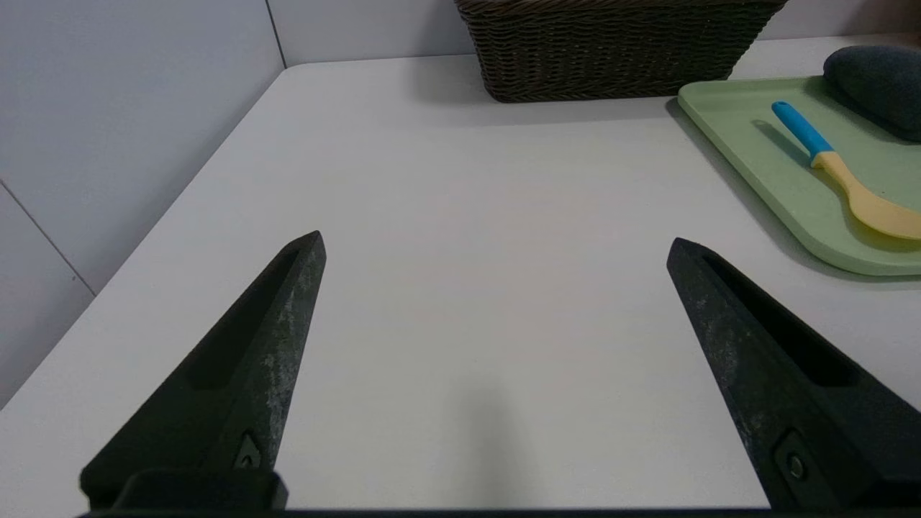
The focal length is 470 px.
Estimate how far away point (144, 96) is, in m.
0.348
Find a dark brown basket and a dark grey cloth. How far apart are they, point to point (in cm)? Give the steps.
Dark brown basket: pixel (564, 49), depth: about 40.9 cm
Dark grey cloth: pixel (871, 70), depth: about 38.6 cm
Gap across the image: about 25.5 cm
Depth gap = 40.9 - 38.6 = 2.3 cm
Total distance = sqrt(gap across the image^2 + depth gap^2) = sqrt(25.5^2 + 2.3^2) = 25.6 cm
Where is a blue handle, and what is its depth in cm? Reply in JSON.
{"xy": [794, 121], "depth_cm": 36.0}
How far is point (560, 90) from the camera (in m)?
0.445
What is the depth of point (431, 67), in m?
0.555
